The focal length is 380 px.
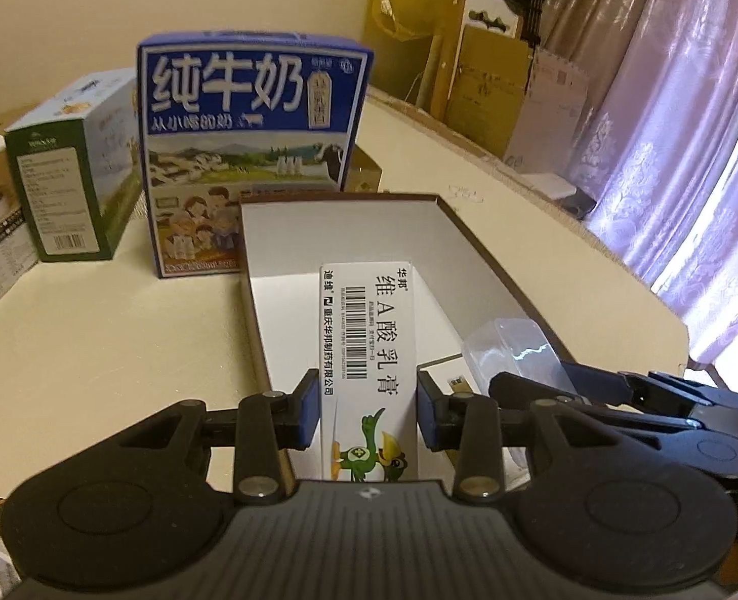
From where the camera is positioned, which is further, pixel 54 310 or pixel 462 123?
pixel 462 123

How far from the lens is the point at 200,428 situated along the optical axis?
8.5 centimetres

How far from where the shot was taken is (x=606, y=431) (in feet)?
0.239

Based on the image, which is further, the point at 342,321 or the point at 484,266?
the point at 484,266

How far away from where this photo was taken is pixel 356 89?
33.5 cm

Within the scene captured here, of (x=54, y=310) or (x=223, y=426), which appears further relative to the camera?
(x=54, y=310)

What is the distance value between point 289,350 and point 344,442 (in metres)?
0.263

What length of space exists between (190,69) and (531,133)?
990 millimetres

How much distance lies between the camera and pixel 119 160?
1.365 ft

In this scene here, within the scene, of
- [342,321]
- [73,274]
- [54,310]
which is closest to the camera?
[342,321]

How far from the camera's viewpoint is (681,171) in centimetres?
104.7

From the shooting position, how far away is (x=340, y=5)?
979 mm

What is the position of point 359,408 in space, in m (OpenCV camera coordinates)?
(-0.004, 0.041, 0.139)

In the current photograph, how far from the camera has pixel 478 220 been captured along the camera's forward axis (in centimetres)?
68.3

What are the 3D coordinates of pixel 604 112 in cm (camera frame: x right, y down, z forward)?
(101.4, -79.1, 124.0)

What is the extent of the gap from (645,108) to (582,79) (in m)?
0.441

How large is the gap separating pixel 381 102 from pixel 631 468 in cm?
123.5

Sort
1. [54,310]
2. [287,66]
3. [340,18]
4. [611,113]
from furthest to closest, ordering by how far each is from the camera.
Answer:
[611,113], [340,18], [54,310], [287,66]

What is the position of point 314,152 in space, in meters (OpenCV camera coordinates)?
(-0.057, -0.154, 0.372)

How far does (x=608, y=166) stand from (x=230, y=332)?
5.359 ft

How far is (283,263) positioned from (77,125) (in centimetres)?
30.5

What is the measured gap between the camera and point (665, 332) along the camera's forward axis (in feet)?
1.858

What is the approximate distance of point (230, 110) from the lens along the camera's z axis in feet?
1.011
